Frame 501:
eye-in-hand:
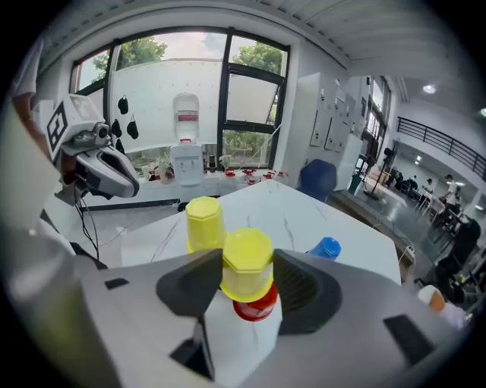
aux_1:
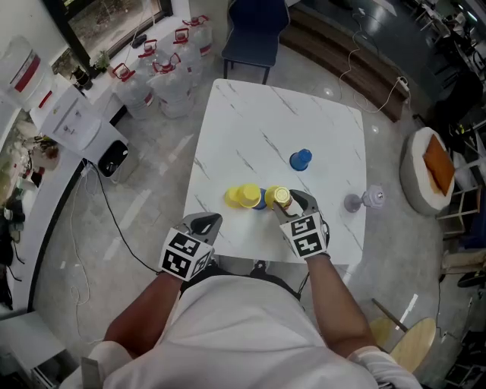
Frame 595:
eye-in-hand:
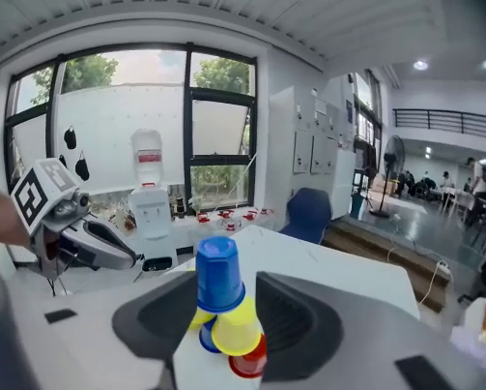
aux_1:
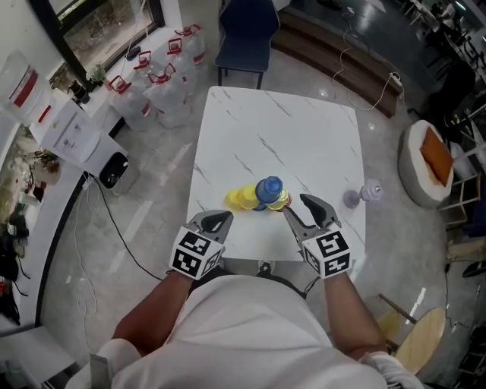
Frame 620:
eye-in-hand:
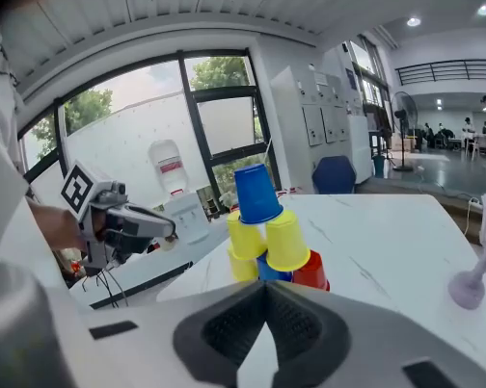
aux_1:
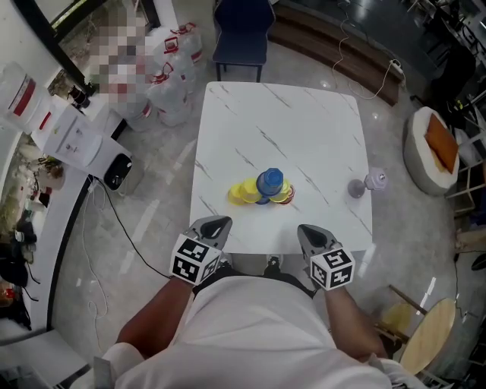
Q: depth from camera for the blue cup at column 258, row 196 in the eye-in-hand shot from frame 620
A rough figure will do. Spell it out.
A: One hundred ninety-three millimetres.
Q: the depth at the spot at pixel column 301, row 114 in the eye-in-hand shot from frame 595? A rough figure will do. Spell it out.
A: One thousand three hundred ninety-nine millimetres.
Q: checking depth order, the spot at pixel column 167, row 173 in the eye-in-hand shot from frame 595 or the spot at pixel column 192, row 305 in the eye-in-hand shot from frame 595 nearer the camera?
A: The spot at pixel column 192, row 305 in the eye-in-hand shot from frame 595.
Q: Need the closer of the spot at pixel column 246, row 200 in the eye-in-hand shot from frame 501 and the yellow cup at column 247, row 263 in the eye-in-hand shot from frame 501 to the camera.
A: The yellow cup at column 247, row 263 in the eye-in-hand shot from frame 501.
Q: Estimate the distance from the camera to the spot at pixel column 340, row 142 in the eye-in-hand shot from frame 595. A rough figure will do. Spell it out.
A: One thousand eight hundred seventy-eight millimetres.
